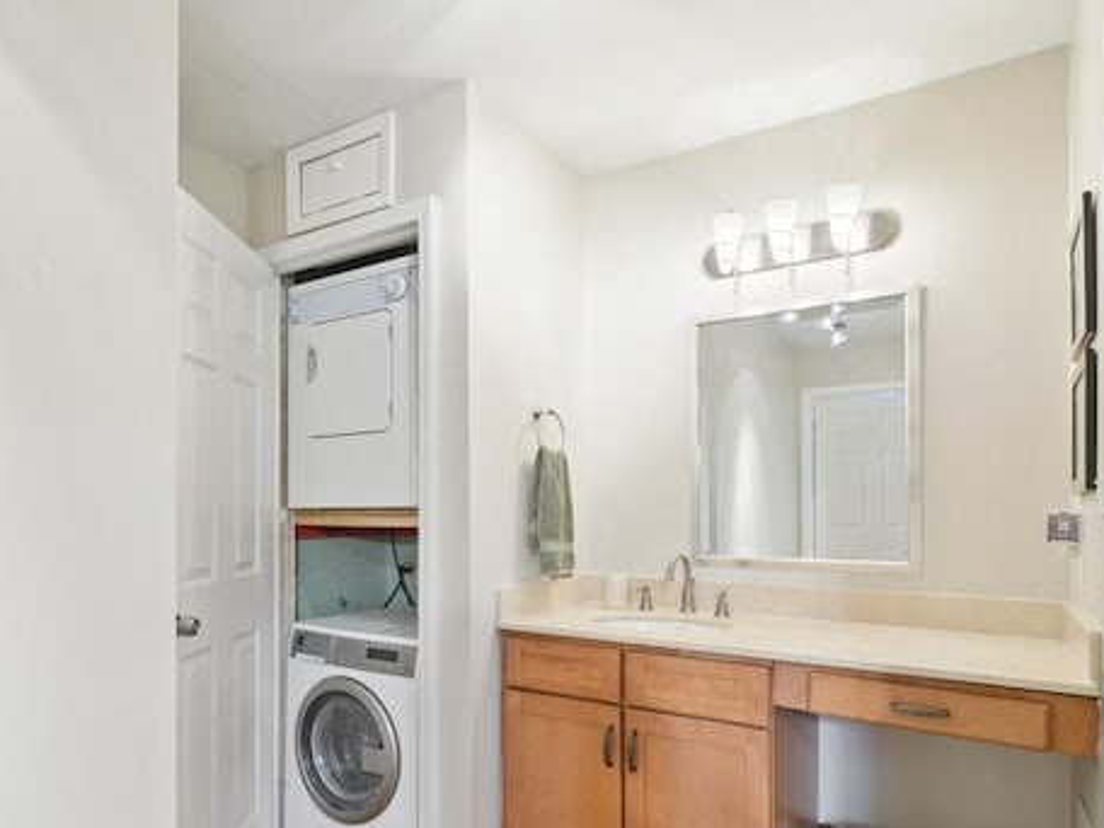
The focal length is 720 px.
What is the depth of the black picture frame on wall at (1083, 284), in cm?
151.1
